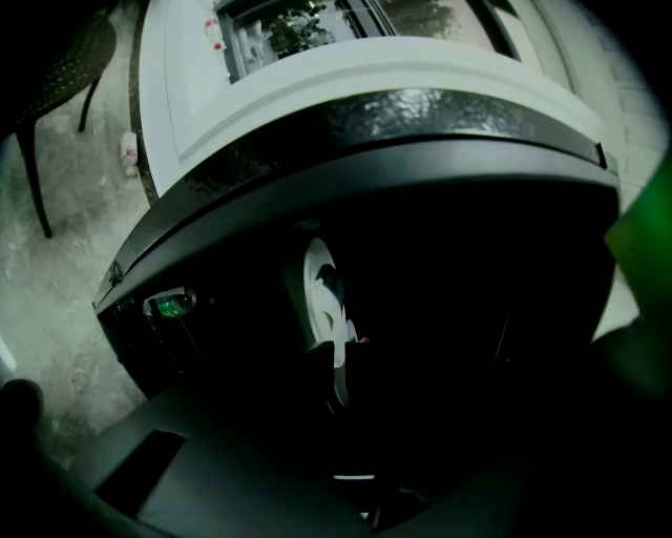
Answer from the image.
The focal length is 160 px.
[INFO] straight-line distance point (403, 133) to point (223, 233) (m): 0.063
[INFO] straight-line distance point (289, 206) to point (442, 178) (m): 0.050
[INFO] straight-line distance point (408, 169) to point (215, 207) (m): 0.060
[INFO] lens-to-point (215, 207) distance (m): 0.043
[INFO] viewer distance to point (442, 178) (m): 0.043
[INFO] range to point (408, 169) (m): 0.035
